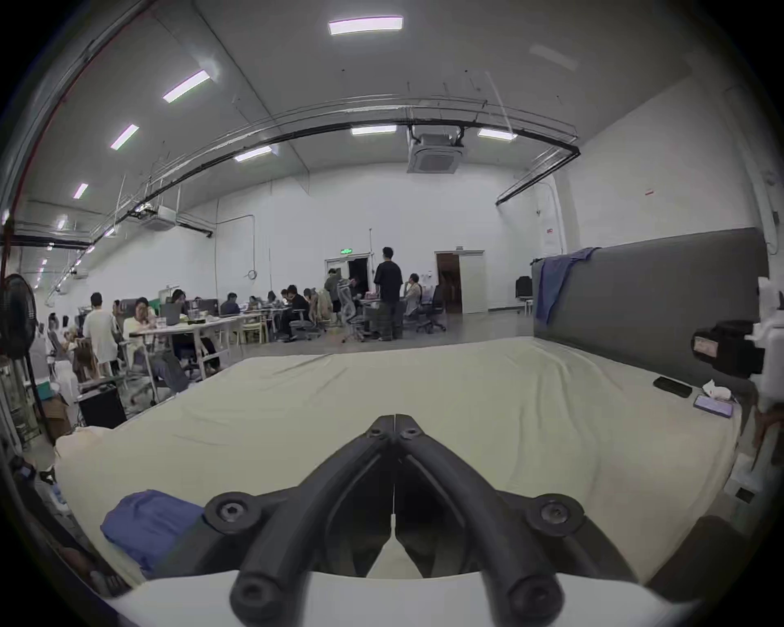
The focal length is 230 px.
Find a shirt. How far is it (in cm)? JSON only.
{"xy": [388, 273], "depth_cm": 424.6}
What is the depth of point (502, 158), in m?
6.269
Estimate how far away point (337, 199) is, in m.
6.975
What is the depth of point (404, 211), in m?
7.088
